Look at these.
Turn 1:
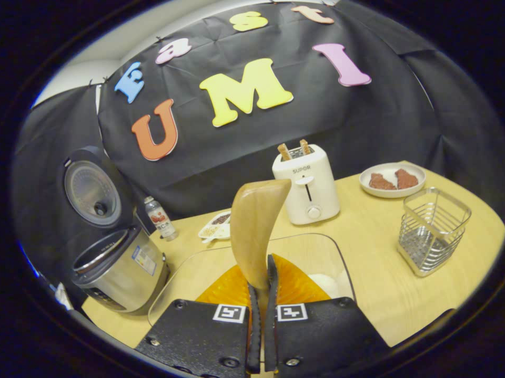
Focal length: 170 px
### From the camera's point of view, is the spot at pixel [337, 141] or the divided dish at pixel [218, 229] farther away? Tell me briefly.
That would be the spot at pixel [337, 141].

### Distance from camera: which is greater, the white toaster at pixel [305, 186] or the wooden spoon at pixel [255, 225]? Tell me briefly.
The white toaster sits farther back.

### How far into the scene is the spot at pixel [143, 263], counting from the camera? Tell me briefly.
That's 0.255 m.

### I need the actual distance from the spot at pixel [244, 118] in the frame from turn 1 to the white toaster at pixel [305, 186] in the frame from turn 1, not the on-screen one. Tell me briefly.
Close to 0.475 m.

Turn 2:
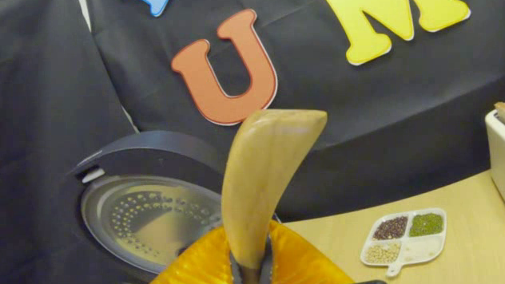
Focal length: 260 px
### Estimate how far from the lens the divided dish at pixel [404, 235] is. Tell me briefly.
About 0.420 m from the camera.

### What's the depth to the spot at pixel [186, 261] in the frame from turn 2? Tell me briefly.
Around 0.099 m.

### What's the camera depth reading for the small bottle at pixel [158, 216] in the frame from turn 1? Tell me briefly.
It's about 0.541 m away.

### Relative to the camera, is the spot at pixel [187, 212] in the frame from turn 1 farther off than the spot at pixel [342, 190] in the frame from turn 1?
yep

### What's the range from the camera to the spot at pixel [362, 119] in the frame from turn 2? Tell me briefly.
Depth: 0.603 m.

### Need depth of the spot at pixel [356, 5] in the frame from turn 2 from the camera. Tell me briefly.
Around 0.512 m.

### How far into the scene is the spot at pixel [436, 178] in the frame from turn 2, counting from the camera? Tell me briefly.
I'd say 0.569 m.

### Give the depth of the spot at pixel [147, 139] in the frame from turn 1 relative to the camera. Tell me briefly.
The camera is 0.738 m from the spot at pixel [147, 139] in the frame from turn 1.

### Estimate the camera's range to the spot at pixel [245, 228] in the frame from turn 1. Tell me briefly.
Roughly 0.087 m.

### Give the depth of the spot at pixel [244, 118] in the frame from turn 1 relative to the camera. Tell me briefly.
0.655 m, roughly.

